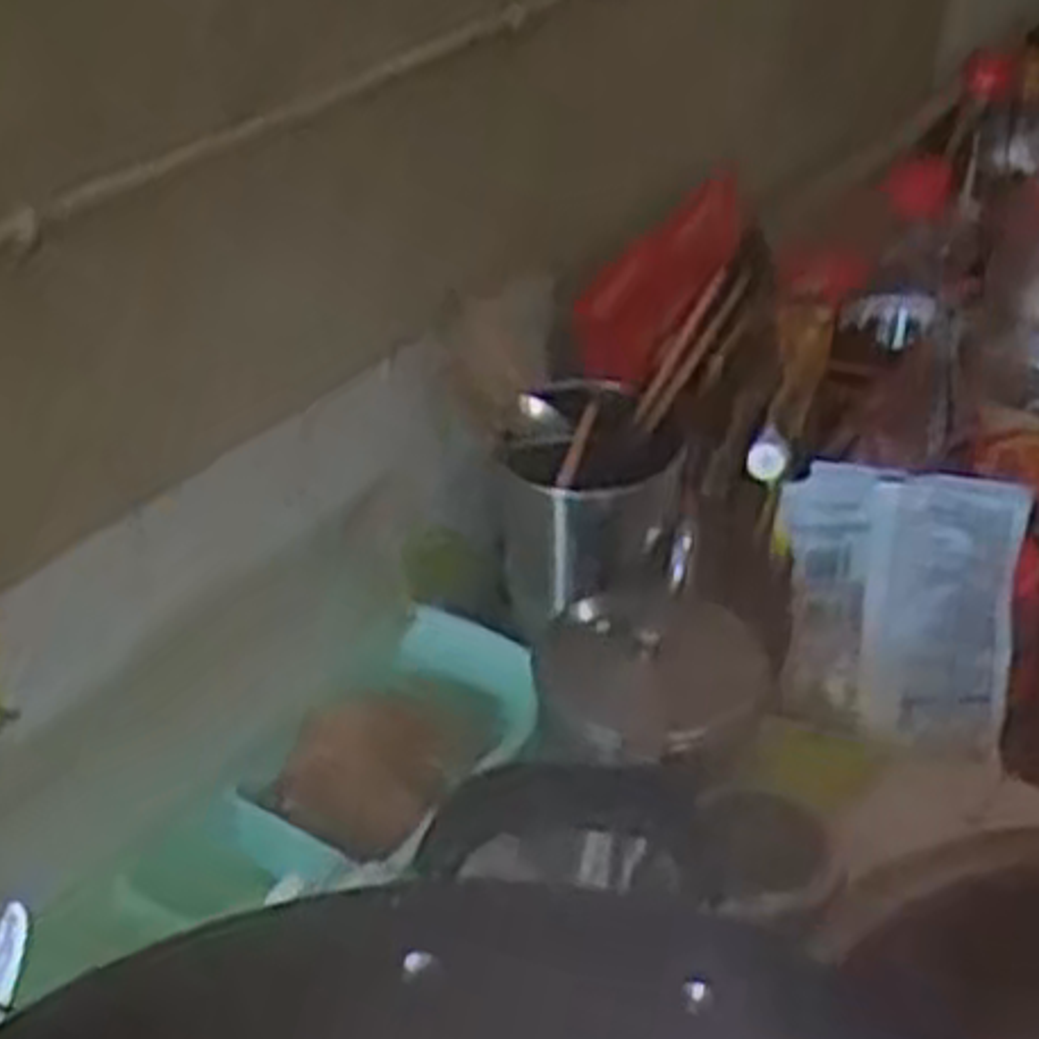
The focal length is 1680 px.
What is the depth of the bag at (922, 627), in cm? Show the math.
Edge pixels: (905, 471), (905, 746)
True span ≈ 13.9 cm
Span in the image = 746 − 471 = 275 px
Distance = focal length × true span ÷ span in the image = 1680 × 13.9 ÷ 275 = 84.9 cm
